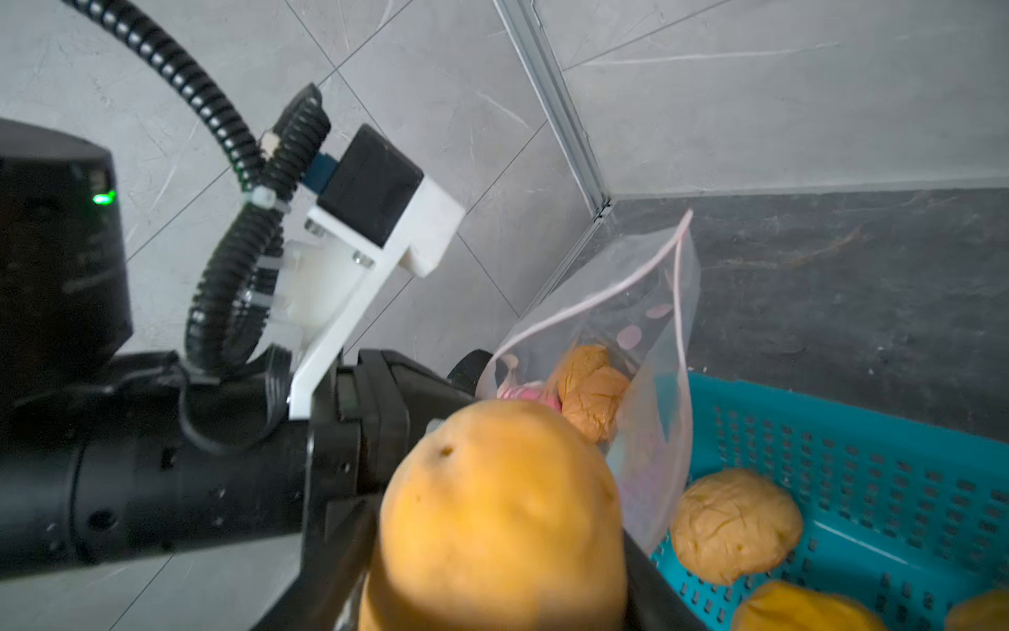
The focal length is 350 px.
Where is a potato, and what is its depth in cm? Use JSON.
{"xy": [499, 550], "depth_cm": 6.4}
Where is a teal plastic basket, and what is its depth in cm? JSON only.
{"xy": [898, 487], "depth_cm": 20.9}
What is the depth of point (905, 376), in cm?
29.0
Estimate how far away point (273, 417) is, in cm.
11.3
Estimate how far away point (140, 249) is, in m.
0.388
